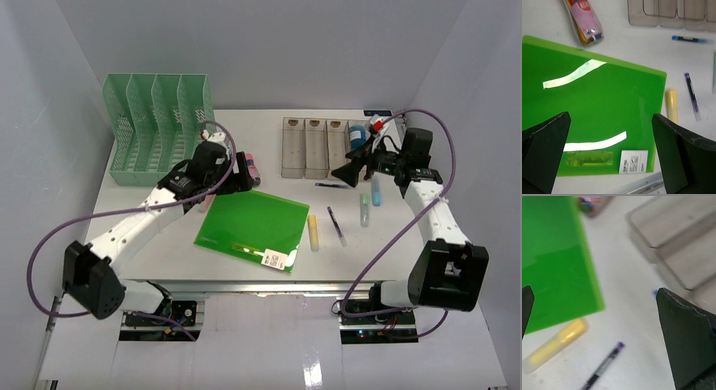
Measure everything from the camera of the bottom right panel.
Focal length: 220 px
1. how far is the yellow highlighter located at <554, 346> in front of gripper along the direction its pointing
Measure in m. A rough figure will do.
0.04 metres
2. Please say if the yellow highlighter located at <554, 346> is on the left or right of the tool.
left
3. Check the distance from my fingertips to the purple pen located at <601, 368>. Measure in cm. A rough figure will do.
22 centimetres
